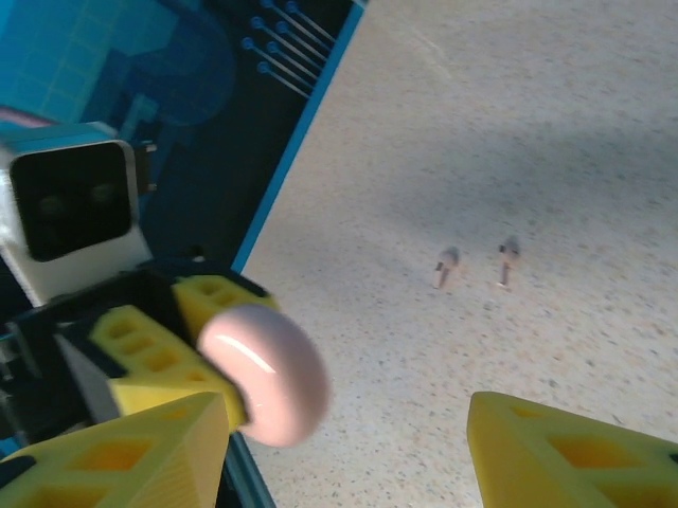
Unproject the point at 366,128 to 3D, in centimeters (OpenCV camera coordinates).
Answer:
(3.4, -17.1, 54.6)

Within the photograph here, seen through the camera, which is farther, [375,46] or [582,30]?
[375,46]

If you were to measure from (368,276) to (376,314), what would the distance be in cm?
4.7

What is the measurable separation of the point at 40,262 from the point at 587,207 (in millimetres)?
314

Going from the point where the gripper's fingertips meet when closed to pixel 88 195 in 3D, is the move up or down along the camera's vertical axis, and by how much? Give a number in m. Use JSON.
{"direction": "up", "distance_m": 0.058}

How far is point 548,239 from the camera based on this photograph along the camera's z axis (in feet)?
0.976

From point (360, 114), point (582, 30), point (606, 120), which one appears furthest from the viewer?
point (360, 114)

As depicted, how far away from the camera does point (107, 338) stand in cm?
13.9

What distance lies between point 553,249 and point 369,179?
0.254 m

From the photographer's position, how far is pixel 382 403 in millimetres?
364

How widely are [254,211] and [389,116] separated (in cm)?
34.4

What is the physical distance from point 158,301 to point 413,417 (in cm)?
23.3

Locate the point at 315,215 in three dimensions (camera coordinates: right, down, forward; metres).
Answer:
(-0.035, -0.059, 0.570)

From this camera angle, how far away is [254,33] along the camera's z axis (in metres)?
0.677

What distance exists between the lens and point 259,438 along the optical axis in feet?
0.433

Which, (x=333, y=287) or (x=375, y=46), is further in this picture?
(x=375, y=46)

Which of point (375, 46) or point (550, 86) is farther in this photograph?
point (375, 46)

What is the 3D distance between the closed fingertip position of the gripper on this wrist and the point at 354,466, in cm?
30.9

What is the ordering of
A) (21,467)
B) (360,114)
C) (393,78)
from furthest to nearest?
(360,114)
(393,78)
(21,467)

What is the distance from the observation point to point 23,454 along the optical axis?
0.065 meters

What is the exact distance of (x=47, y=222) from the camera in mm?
148

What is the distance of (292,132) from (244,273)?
27.3 centimetres

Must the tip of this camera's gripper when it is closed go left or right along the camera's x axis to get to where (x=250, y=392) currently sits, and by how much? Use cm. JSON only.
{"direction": "left", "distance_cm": 2.9}

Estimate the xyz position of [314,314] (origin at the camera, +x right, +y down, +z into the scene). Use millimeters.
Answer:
(-31, 67, 492)

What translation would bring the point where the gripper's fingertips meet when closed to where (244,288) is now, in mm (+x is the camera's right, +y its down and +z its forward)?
(-42, -22, 81)

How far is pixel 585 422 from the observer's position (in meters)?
0.073

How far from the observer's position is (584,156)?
0.975 feet
